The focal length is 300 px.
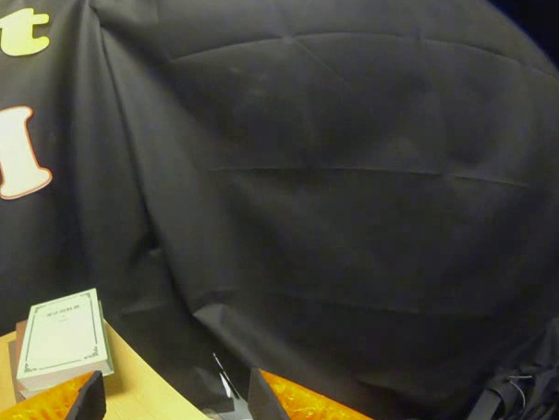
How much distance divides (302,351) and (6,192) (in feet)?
3.07

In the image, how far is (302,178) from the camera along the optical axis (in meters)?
0.65

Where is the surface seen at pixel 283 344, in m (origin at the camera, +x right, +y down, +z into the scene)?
(0.032, 0.396, 0.719)

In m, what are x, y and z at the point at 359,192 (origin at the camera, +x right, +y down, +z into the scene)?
(0.175, -0.045, 0.621)

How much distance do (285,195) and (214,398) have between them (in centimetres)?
87.3

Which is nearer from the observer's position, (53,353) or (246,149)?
(53,353)

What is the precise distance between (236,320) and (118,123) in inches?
28.33

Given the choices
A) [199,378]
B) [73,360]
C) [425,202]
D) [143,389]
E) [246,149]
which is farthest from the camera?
[199,378]

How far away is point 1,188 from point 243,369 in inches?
36.23

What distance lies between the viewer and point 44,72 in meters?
0.62

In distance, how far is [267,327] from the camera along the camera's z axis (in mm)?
730

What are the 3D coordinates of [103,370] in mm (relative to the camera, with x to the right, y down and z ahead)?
(-243, 268, 315)

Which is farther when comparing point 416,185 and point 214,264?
point 214,264

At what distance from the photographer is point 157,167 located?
73.6cm

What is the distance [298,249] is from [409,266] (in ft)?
0.87

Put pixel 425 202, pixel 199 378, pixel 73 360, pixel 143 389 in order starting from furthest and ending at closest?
1. pixel 199 378
2. pixel 425 202
3. pixel 143 389
4. pixel 73 360

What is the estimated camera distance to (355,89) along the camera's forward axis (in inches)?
22.74

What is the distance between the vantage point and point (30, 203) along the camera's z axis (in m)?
0.58

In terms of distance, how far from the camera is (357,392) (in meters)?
0.68

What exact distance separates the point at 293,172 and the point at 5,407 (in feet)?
2.65

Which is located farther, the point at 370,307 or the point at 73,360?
the point at 370,307

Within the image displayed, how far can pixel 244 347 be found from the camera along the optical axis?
698 millimetres

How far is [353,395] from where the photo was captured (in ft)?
2.23
